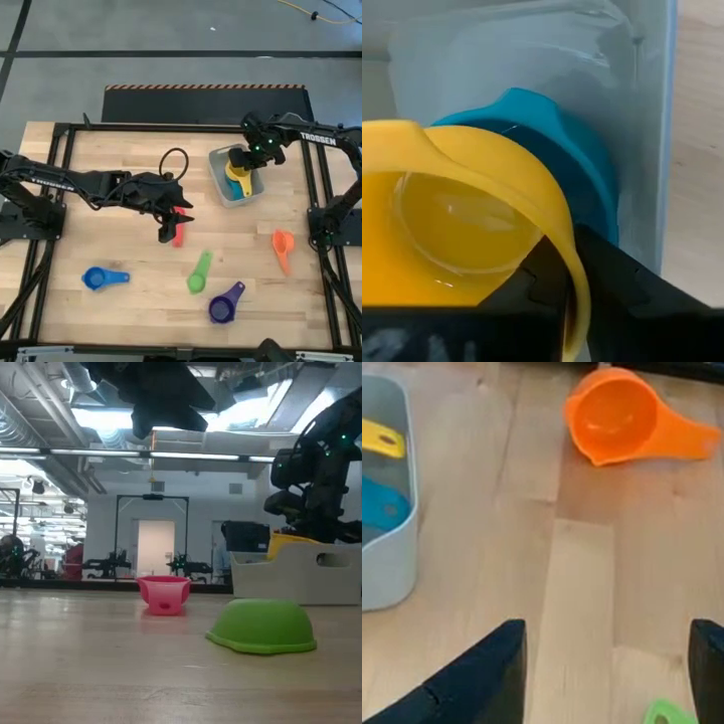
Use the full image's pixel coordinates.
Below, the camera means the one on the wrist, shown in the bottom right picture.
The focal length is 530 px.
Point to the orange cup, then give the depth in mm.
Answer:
[626,414], 428 mm

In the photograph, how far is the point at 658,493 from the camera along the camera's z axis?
16.75 inches

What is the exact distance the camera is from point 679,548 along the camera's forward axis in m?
0.39

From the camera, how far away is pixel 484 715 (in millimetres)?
68

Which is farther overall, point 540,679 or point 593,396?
point 593,396

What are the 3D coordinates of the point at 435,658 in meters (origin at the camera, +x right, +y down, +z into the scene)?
(-0.065, 0.070, 0.319)

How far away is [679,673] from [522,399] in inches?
11.03

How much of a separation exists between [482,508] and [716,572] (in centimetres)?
18.1

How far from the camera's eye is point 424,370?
1.602 ft

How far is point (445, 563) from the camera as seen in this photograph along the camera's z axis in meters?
0.36

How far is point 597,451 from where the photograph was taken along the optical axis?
431mm

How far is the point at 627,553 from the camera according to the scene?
38.4 cm

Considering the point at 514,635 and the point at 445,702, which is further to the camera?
the point at 514,635

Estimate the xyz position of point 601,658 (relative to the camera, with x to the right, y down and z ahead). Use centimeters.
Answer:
(3.8, 7.3, 33.1)

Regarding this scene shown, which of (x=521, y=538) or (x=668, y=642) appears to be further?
(x=521, y=538)

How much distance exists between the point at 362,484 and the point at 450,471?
9.9 cm

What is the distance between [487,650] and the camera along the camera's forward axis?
0.291 feet

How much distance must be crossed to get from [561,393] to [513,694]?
435 mm
